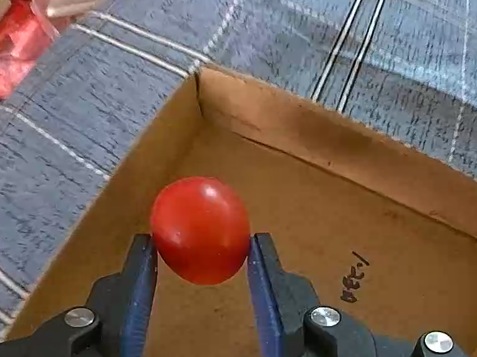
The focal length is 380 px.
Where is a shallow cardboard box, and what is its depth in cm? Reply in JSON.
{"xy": [448, 255], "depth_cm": 15.1}
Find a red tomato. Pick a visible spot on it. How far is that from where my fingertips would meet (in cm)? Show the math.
Where the fingertips would meet: at (199, 245), depth ~ 13.1 cm
Red tomato: at (200, 230), depth ~ 10.7 cm
Forward = object depth - fingertip depth = 10.7 - 13.1 = -2.4 cm
Right of the fingertips ~ 0.0 cm
Down from the fingertips ~ -1.1 cm
Straight-line distance = sqrt(forward**2 + right**2 + down**2) = sqrt((-2.4)**2 + 0.0**2 + (-1.1)**2) = 2.6 cm
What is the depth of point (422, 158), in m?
0.142
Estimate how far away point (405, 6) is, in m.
0.239
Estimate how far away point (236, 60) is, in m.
0.211
